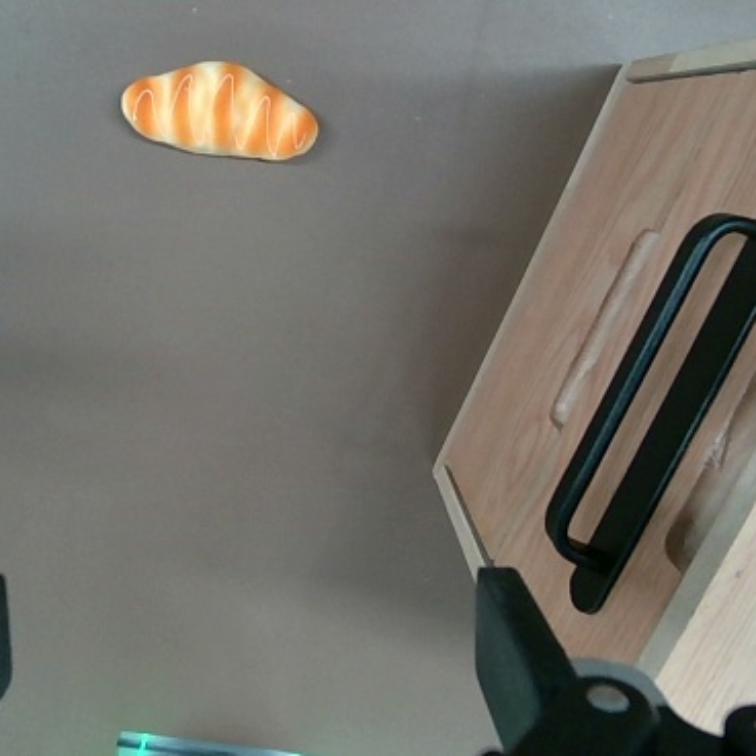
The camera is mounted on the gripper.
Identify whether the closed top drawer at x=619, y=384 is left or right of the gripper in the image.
Right
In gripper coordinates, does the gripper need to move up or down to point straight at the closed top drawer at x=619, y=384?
Down
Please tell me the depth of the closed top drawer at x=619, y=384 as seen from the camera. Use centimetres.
Approximately 35.4 centimetres
